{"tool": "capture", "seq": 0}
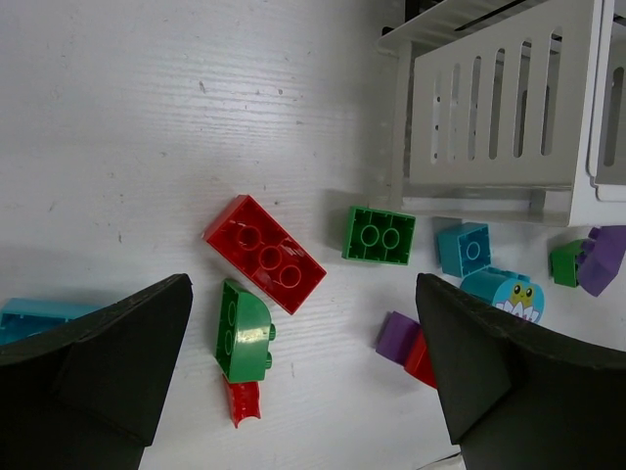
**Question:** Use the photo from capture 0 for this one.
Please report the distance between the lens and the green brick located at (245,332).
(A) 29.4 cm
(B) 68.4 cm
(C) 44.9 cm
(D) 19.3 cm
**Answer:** D

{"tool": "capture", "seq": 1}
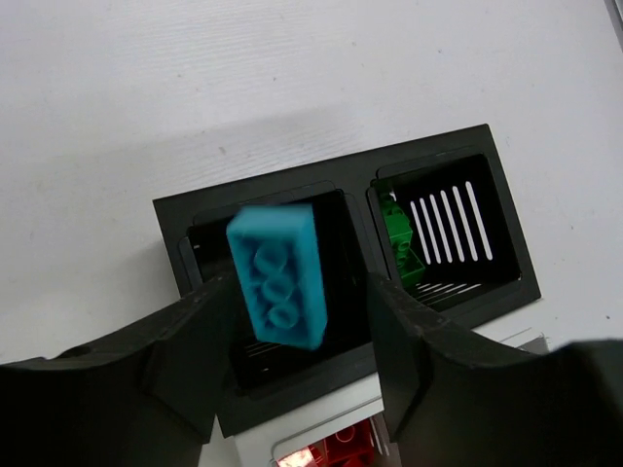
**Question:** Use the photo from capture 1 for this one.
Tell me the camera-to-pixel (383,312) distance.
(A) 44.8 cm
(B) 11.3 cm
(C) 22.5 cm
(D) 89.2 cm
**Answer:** B

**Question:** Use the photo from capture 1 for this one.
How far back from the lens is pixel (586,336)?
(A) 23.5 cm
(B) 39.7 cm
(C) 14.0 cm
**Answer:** B

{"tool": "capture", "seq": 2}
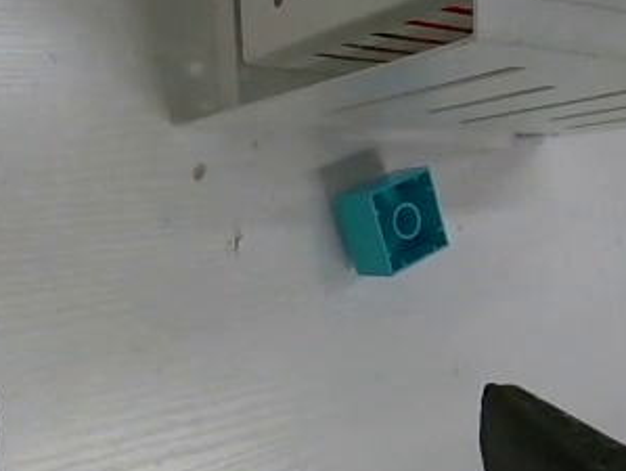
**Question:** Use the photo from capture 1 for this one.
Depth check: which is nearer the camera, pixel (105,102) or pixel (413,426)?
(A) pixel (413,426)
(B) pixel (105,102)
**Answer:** A

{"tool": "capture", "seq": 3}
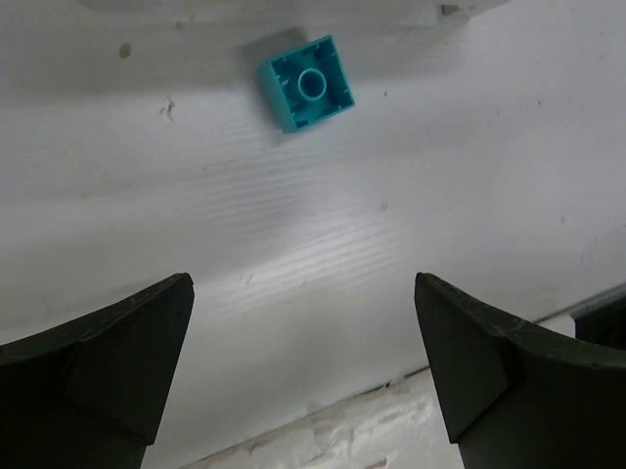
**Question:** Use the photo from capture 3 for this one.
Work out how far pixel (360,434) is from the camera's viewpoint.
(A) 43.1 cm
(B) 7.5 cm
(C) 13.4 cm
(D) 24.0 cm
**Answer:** D

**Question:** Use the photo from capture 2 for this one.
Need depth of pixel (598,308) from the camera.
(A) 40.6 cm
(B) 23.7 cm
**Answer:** A

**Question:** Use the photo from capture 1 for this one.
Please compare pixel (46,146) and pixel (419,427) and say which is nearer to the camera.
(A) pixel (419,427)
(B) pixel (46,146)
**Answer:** A

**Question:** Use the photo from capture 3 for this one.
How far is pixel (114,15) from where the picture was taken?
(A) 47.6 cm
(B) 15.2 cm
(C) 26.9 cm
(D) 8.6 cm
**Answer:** B

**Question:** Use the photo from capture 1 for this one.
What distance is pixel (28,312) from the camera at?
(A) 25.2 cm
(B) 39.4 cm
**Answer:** A

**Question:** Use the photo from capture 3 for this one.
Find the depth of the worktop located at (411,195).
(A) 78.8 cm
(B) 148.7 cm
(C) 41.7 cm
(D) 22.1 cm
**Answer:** D

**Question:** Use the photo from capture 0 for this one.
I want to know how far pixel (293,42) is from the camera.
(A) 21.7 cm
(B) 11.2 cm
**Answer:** A

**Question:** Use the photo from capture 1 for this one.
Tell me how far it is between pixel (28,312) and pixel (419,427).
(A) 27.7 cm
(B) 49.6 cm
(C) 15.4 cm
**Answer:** A

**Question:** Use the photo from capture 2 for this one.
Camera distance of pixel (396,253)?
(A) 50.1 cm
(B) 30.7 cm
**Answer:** B

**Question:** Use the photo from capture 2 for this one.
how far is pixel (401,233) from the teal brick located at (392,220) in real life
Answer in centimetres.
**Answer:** 0.8 cm

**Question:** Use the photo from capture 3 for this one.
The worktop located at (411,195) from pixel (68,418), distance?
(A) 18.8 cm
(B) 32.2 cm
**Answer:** A

